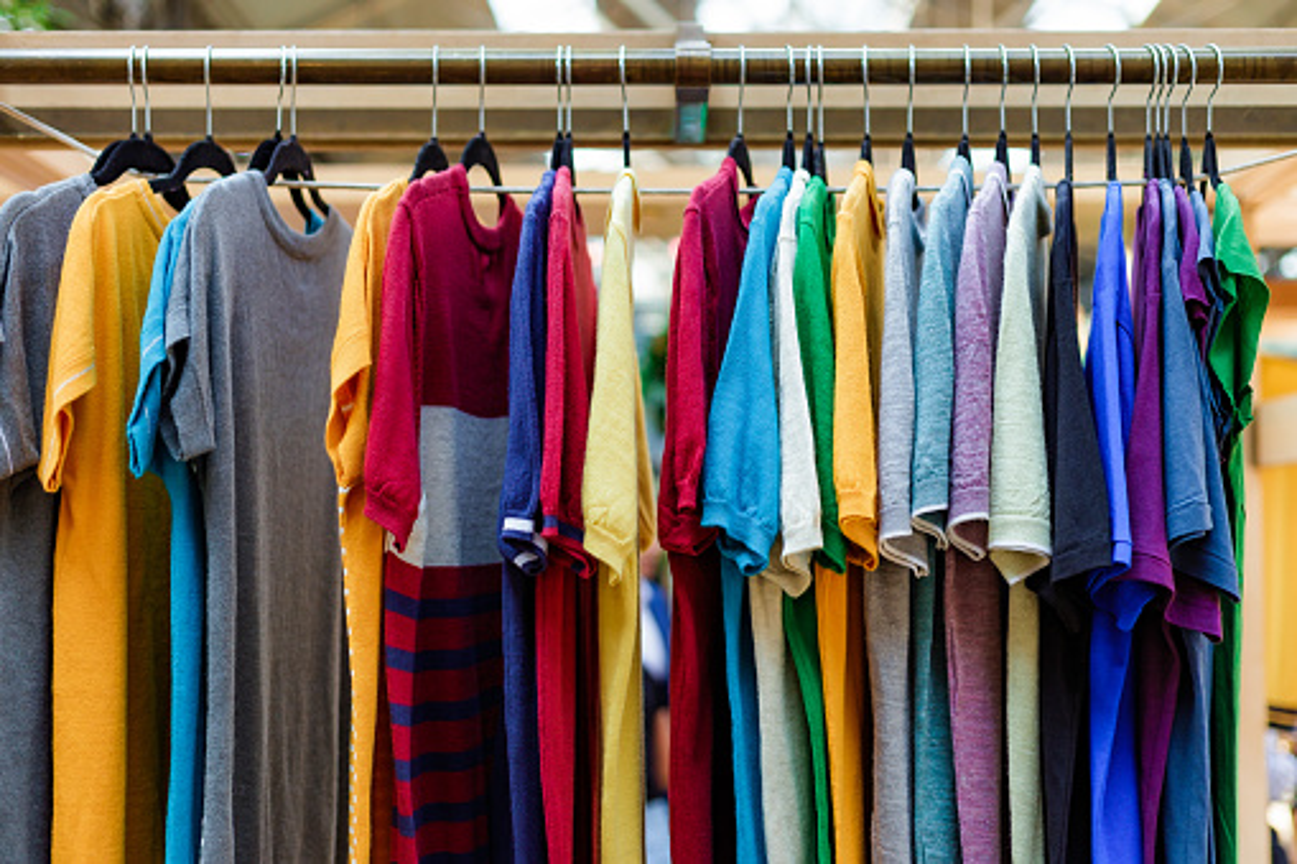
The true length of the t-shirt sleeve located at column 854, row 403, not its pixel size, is 0.230 m.
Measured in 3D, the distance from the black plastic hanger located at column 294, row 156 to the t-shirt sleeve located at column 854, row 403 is 0.468 m.
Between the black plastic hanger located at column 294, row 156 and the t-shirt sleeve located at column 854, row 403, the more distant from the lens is the black plastic hanger.
